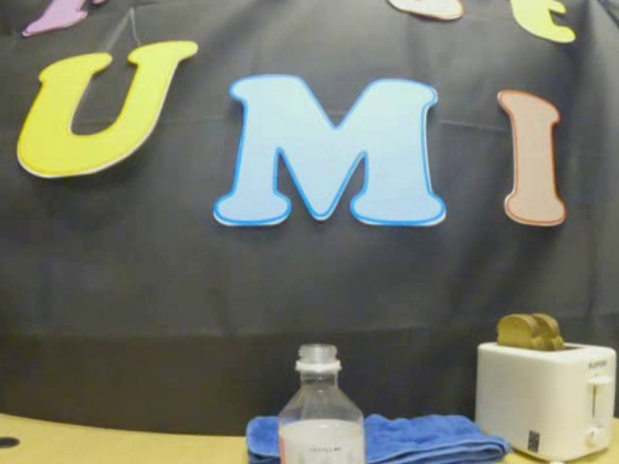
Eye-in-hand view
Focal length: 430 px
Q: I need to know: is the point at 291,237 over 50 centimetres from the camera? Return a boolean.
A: true
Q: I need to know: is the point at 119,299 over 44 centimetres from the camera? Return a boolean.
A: true
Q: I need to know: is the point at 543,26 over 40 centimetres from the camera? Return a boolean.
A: true
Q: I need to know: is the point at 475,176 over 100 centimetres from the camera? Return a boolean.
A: false
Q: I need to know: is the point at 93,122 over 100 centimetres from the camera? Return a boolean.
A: false
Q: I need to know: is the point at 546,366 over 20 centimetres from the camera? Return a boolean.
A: true
